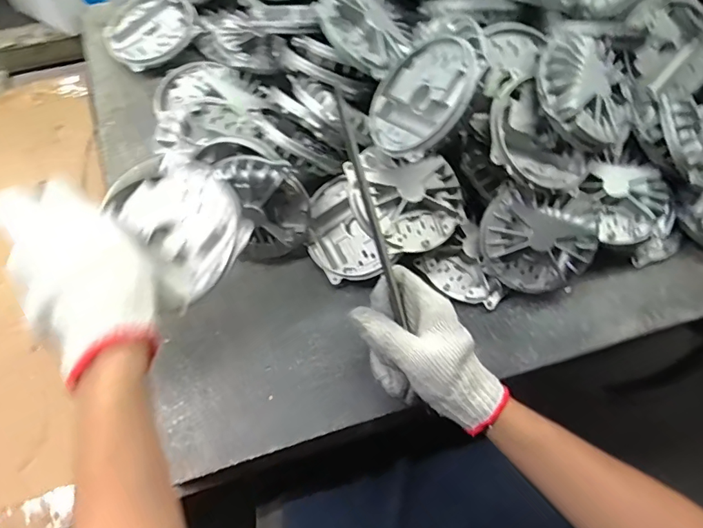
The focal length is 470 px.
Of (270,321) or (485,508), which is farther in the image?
(485,508)

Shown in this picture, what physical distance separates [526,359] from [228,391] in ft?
0.979

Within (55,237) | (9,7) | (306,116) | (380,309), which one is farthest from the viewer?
(9,7)

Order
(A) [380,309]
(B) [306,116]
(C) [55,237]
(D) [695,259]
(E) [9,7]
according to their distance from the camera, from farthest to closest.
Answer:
(E) [9,7]
(D) [695,259]
(B) [306,116]
(A) [380,309]
(C) [55,237]

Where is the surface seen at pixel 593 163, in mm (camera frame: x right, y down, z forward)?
(242, -100, 474)

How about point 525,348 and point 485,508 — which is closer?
point 525,348

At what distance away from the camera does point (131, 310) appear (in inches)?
12.38

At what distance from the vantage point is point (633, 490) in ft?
1.239

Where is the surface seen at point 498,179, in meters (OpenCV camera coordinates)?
(0.144, -0.082, 0.463)

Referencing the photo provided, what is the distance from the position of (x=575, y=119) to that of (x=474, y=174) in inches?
3.97

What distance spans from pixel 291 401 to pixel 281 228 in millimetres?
170

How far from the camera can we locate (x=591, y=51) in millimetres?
431

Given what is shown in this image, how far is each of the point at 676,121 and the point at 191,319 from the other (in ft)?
1.664

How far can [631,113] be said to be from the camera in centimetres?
46.2

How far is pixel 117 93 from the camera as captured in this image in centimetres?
59.0

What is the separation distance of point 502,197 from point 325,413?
268 mm

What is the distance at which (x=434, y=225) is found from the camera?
1.474ft

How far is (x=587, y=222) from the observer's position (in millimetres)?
447

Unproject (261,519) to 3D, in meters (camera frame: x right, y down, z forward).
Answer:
(-0.109, 0.311, 0.575)

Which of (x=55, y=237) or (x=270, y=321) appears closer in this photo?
(x=55, y=237)

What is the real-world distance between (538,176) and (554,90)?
0.074 metres

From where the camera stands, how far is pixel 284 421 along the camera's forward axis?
1.479 feet

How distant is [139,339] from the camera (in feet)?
1.027
